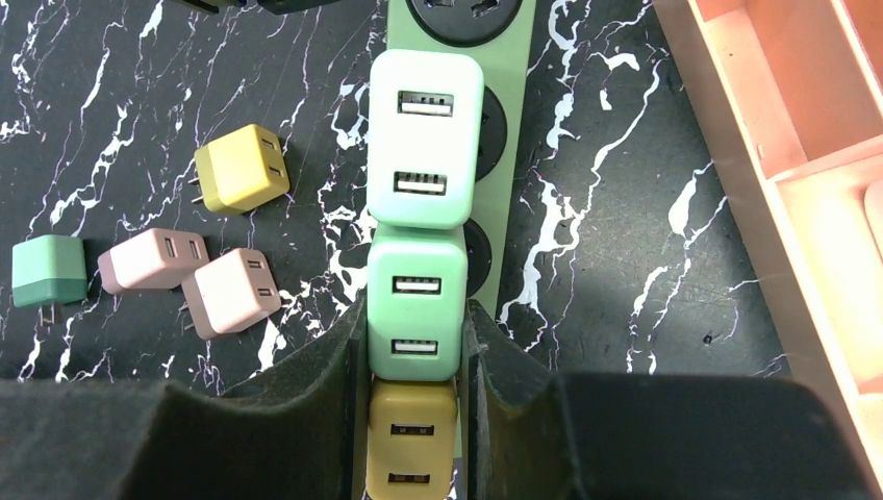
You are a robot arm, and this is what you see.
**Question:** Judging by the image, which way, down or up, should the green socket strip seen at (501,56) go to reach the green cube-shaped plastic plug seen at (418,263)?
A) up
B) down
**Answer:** B) down

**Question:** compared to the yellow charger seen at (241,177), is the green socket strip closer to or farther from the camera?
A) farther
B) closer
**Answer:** B) closer

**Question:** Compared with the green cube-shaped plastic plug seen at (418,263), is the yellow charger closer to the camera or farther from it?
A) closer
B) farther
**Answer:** B) farther

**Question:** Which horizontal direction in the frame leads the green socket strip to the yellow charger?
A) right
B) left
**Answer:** B) left

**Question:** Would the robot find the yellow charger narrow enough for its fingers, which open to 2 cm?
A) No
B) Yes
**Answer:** A) No

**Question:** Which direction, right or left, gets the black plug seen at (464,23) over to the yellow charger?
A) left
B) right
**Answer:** A) left

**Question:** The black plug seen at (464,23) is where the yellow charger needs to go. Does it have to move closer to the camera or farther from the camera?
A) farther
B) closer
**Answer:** B) closer

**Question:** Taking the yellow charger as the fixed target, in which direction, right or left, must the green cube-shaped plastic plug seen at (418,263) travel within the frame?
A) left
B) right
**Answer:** A) left

